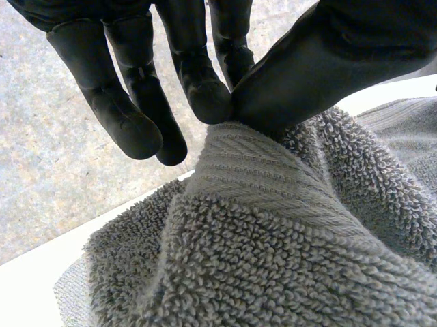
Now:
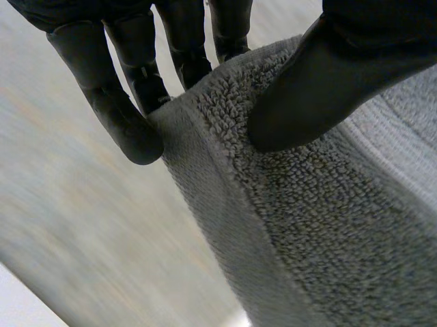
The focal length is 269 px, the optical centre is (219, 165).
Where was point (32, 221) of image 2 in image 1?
out of view
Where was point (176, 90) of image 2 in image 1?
hidden
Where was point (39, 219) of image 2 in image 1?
out of view
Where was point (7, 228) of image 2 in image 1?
out of view
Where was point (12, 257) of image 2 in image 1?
out of view
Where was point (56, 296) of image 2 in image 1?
out of view
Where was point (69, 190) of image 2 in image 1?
out of view
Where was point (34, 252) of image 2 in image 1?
out of view
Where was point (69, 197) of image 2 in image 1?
out of view
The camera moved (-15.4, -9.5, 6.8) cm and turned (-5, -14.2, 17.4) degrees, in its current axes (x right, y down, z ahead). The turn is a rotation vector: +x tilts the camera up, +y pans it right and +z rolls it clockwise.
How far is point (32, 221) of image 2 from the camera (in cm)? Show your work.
Match in image 1: out of view, so can't triangulate
Depth by eye ~ 50.6 cm
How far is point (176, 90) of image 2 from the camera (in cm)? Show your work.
Match in image 1: hidden, so can't triangulate
Depth by eye ~ 55.4 cm
